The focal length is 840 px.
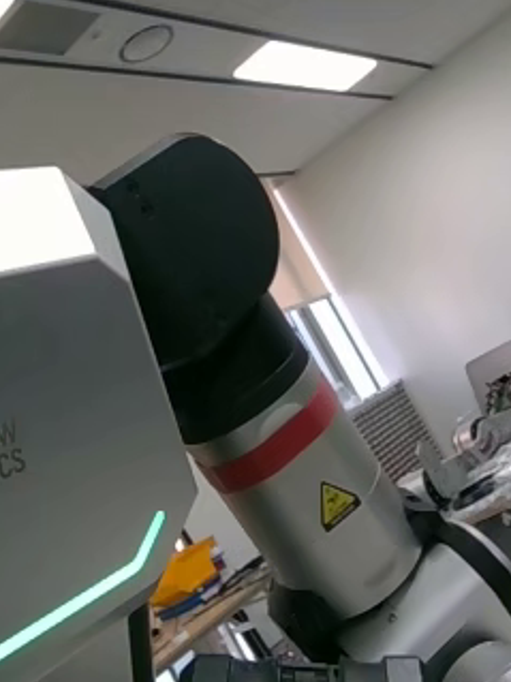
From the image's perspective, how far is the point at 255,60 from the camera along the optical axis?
12.450ft

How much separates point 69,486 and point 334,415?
0.211 meters

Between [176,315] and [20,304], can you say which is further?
[176,315]

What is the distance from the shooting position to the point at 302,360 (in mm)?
447

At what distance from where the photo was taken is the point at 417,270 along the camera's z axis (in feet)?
17.017

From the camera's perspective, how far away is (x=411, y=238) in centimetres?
517.9

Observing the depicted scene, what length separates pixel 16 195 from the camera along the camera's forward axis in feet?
0.983

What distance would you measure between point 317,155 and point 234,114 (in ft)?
4.385

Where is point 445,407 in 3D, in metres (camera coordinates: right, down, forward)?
(1.197, 0.412, 5.259)

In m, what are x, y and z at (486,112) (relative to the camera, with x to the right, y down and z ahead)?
(1.351, -1.340, 4.754)

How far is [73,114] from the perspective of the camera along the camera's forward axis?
3.507m

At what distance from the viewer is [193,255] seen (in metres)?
0.399

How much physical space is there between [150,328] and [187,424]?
63 mm

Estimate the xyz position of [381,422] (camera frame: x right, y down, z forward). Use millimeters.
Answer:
(759, 481, 5056)

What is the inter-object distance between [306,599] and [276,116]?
4250mm

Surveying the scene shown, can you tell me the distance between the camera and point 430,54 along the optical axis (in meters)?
4.662

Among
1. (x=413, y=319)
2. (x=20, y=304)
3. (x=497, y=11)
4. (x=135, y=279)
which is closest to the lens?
(x=20, y=304)

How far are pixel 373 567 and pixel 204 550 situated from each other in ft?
10.210

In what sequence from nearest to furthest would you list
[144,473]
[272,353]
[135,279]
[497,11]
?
[144,473] < [135,279] < [272,353] < [497,11]

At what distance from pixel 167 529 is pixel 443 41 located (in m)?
4.741

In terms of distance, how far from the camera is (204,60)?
3570 mm

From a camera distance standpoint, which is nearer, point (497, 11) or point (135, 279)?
point (135, 279)

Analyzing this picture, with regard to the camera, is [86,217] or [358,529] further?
[358,529]
